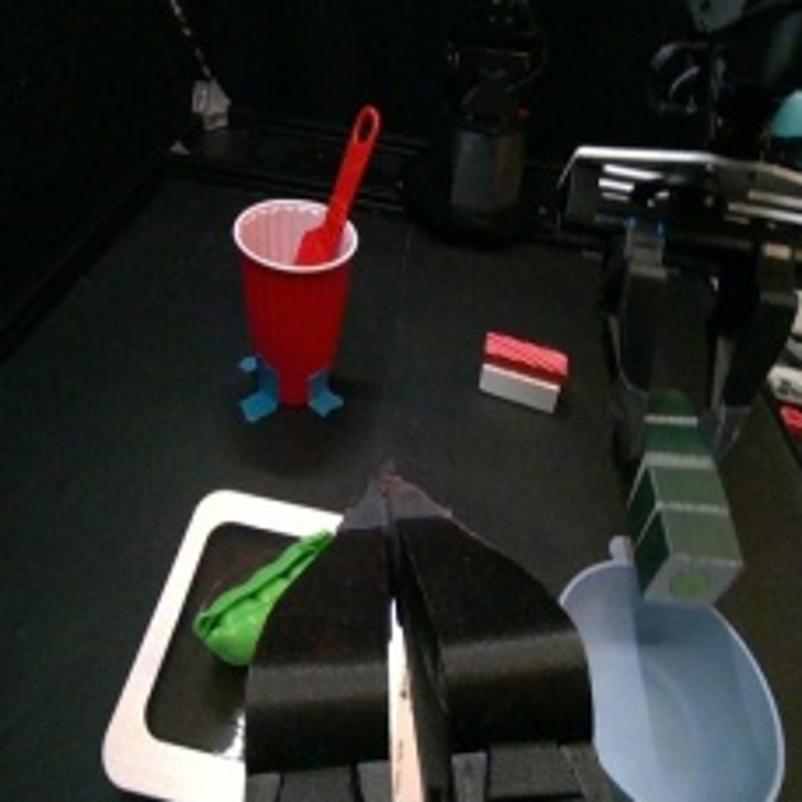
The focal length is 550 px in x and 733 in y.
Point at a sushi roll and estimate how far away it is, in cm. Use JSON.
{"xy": [530, 376], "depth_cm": 50.5}
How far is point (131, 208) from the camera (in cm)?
68.0
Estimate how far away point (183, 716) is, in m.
0.306
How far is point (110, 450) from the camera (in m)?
0.441
